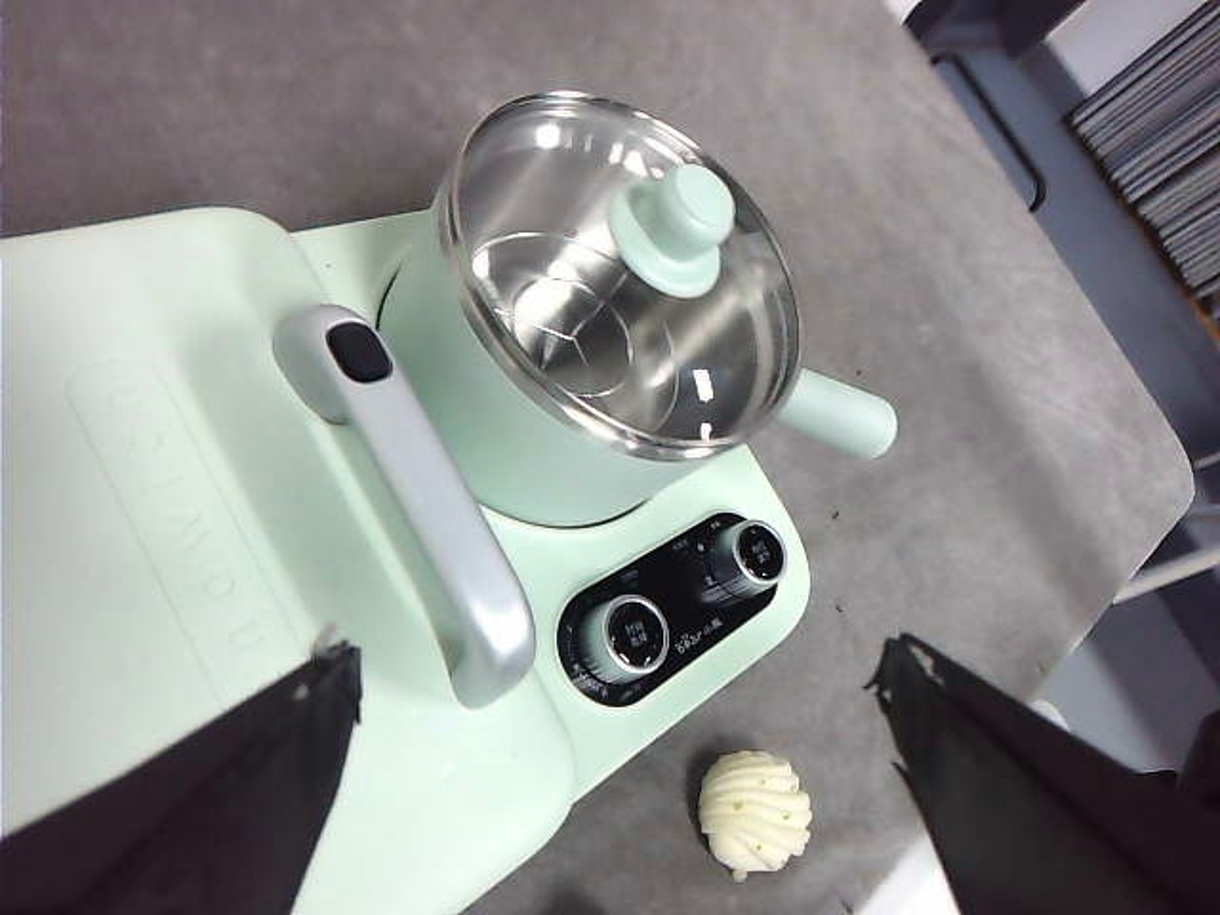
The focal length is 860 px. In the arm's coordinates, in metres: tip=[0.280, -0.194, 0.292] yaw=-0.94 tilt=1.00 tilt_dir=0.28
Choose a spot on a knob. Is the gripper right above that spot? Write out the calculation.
Knob: pixel (624, 633)
Spot straight below the gripper: (349, 840)
Error right in the image ≈ 0.097 m
Error up in the image ≈ 0.082 m
Image right, in the arm's axes = (cos(yaw), sin(yaw)) = (cos(-0.94), sin(-0.94)) = (0.590, -0.808)
Image up, in the arm's axes = (-sin(yaw), cos(yaw)) = (0.808, 0.590)
Move = error right * image right + error up * image up = 0.097 * (0.590, -0.808) + 0.082 * (0.808, 0.590) = (0.123, -0.030) m
Goal = tip + move = (0.280, -0.194) + (0.123, -0.030) = (0.403, -0.224) m
Length of the move = sqrt(0.123^2 + (-0.030)^2) = 0.127 m
Lined up (within 0.02 m)? 0.127 >= 0.02, so no
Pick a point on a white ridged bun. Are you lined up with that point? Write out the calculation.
White ridged bun: pixel (755, 814)
Spot straight below the gripper: (349, 840)
Error right in the image ≈ 0.192 m
Error up in the image ≈ 0.029 m
Image right, in the arm's axes = (cos(yaw), sin(yaw)) = (cos(-0.94), sin(-0.94)) = (0.590, -0.808)
Image up, in the arm's axes = (-sin(yaw), cos(yaw)) = (0.808, 0.590)
Move = error right * image right + error up * image up = 0.192 * (0.590, -0.808) + 0.029 * (0.808, 0.590) = (0.137, -0.138) m
Goal = tip + move = (0.280, -0.194) + (0.137, -0.138) = (0.417, -0.332) m
Length of the move = sqrt(0.137^2 + (-0.138)^2) = 0.194 m
Lined up (within 0.02 m)? 0.194 >= 0.02, so no
